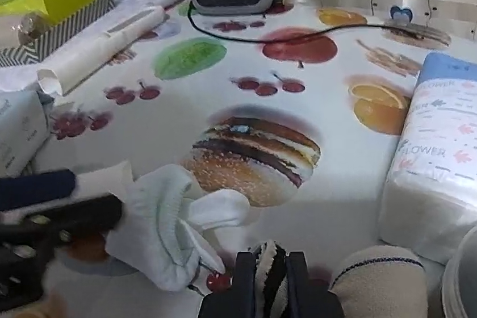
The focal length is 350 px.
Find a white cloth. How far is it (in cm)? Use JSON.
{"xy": [159, 236], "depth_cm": 16.6}
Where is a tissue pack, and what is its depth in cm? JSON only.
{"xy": [439, 187], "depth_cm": 14.4}
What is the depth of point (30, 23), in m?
0.41
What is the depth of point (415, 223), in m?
0.16
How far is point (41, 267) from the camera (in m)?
0.10
